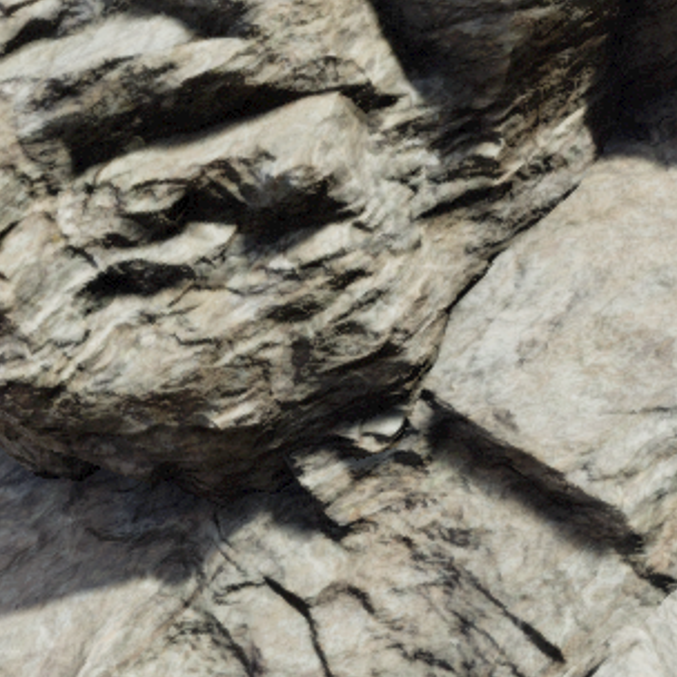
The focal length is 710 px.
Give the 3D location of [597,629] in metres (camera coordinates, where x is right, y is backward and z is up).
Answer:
(1.49, -4.00, -1.64)

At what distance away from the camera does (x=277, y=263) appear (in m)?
4.11

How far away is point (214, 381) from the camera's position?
4.25 metres

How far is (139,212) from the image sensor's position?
408 centimetres

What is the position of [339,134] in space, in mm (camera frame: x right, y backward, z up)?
(23, -3950, 1145)

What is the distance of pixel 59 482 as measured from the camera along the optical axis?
619 centimetres

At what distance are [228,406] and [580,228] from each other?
2.59 metres

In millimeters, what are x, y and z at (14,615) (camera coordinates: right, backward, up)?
(-2406, -5675, -2073)

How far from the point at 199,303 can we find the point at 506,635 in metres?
2.67

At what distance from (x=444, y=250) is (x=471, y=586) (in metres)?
2.11

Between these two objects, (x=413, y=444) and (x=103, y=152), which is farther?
(x=413, y=444)

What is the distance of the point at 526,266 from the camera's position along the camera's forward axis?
4.67 metres

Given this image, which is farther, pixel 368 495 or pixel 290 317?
pixel 368 495

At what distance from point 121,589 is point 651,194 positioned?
476 cm

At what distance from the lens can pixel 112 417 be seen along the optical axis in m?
4.40

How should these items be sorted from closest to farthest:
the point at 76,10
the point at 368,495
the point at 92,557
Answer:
the point at 76,10 < the point at 368,495 < the point at 92,557

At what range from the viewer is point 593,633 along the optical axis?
4.00 meters

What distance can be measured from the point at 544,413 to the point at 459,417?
0.54 meters

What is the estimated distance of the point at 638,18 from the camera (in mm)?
4512

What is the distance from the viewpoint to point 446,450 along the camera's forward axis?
472cm

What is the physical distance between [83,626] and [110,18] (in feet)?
13.7

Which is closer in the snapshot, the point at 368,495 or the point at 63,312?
the point at 63,312

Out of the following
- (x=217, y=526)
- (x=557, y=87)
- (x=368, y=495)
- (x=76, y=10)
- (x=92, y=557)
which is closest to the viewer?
(x=76, y=10)
